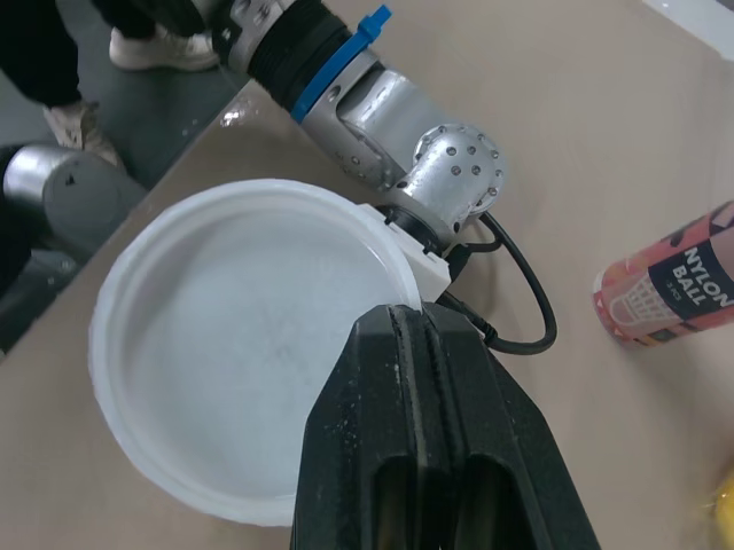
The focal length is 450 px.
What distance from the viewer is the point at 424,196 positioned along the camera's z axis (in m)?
0.226

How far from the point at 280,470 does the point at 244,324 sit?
3.4 centimetres

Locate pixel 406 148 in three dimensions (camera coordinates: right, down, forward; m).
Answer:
(0.020, -0.067, 0.237)

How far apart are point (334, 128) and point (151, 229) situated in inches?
6.10

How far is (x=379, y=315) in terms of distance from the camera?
0.296ft

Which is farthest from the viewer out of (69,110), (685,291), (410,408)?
(69,110)

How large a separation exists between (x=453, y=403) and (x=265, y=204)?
0.207 ft

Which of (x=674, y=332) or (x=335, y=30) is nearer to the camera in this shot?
(x=335, y=30)

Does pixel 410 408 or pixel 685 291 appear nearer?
pixel 410 408

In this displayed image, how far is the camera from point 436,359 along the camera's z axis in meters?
0.069

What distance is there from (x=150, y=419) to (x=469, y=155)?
0.633ft

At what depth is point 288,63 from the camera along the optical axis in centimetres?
22.5

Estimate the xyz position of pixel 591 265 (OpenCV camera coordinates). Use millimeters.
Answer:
(165, -8, 331)

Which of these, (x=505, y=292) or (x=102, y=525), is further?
(x=505, y=292)

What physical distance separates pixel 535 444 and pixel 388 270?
0.176 ft

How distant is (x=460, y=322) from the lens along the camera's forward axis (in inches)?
3.20

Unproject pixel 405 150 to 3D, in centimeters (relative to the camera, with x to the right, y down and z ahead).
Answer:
(2.0, -6.6, 23.6)

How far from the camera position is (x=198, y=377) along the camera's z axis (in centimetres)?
10.4

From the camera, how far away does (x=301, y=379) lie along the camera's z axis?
10.6 cm

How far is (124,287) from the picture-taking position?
9.8cm

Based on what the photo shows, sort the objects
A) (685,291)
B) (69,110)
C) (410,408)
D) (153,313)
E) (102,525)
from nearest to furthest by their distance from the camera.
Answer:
(410,408) < (153,313) < (102,525) < (685,291) < (69,110)

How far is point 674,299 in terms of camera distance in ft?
0.871

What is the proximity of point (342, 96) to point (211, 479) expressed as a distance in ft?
0.629
